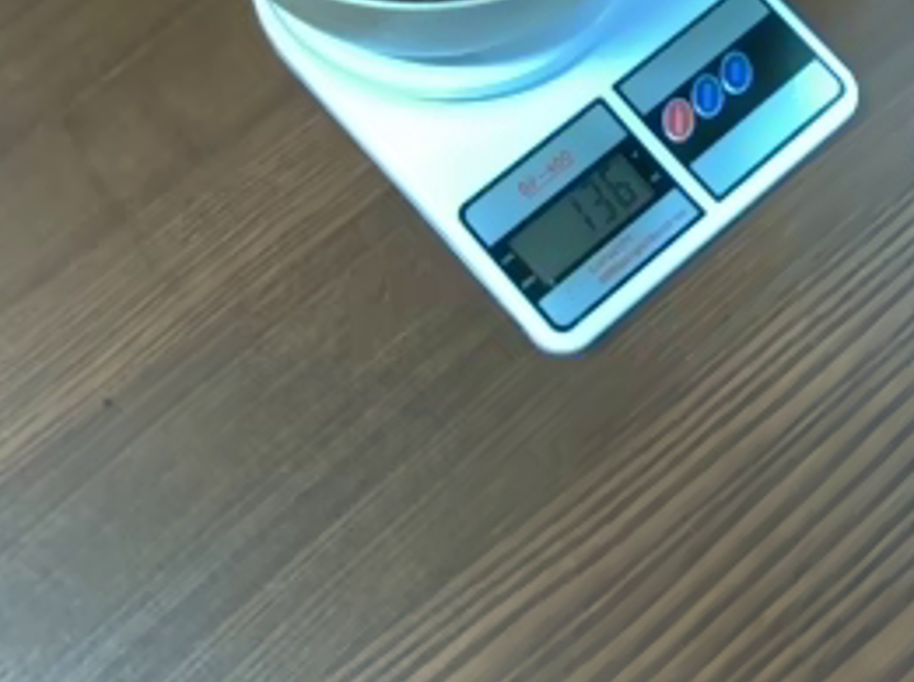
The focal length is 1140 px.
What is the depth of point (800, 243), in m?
0.404
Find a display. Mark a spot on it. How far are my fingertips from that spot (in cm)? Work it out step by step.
Where the fingertips would meet: at (454, 611), depth ~ 9.5 cm
Display: at (607, 194), depth ~ 39.1 cm
Ahead = object depth - fingertip depth = 39.1 - 9.5 = 29.6 cm
Right of the fingertips ~ 4.9 cm
Down from the fingertips ~ -3.9 cm
Distance = sqrt(ahead**2 + right**2 + down**2) = sqrt(29.6**2 + 4.9**2 + (-3.9)**2) = 30.3 cm
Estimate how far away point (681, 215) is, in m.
0.391
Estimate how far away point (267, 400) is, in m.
0.387
